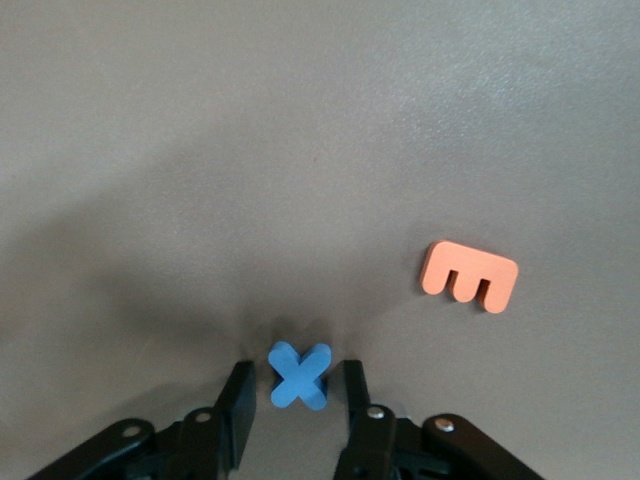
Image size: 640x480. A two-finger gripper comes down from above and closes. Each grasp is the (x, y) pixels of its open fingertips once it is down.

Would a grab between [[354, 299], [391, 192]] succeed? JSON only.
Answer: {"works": false, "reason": "misses"}

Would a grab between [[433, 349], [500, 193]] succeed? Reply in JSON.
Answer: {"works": true}

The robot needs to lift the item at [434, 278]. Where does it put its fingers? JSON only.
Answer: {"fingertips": [[446, 326], [483, 218]]}

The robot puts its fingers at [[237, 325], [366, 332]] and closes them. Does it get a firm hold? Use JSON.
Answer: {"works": false, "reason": "slips"}

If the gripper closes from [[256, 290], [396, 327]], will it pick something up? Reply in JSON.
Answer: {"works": false, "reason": "misses"}

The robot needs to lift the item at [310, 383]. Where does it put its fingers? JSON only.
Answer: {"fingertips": [[240, 384], [363, 346]]}

